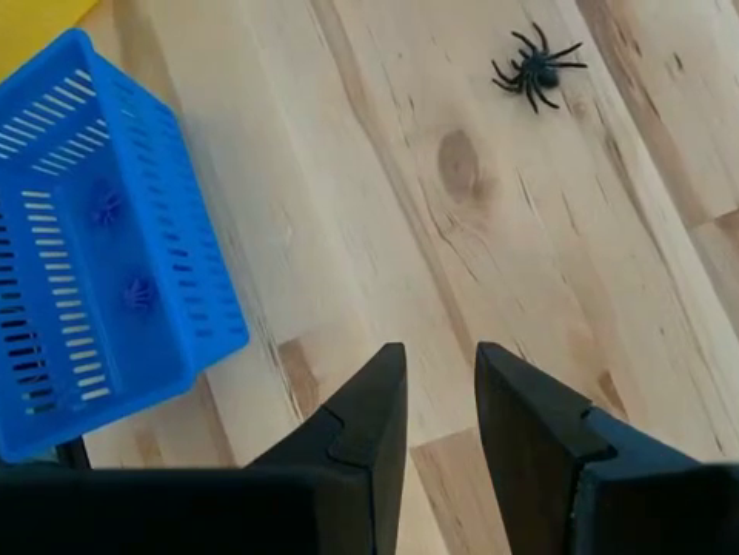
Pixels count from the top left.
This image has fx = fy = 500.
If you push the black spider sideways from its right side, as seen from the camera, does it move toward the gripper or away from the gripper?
toward the gripper
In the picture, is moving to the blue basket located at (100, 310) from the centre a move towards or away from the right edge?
away from
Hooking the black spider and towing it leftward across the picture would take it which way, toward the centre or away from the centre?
toward the centre
